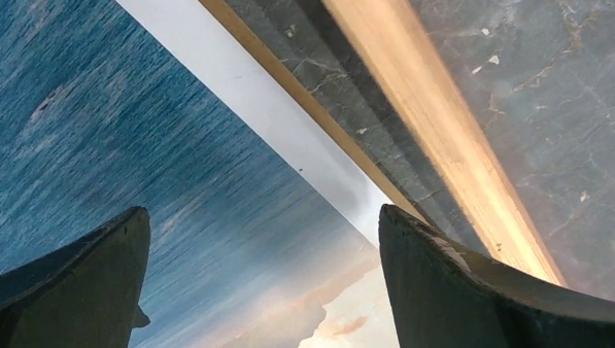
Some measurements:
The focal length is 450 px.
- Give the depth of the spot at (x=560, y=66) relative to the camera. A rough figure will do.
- around 0.15 m
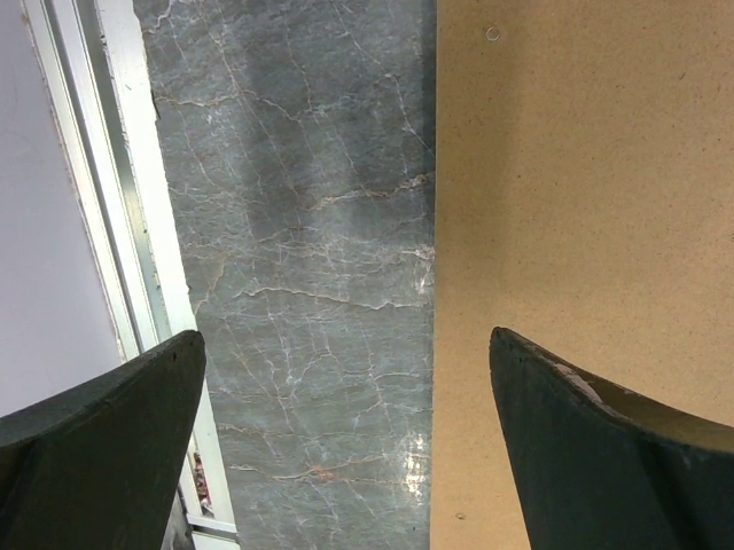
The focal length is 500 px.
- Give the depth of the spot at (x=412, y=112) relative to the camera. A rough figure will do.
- around 0.15 m
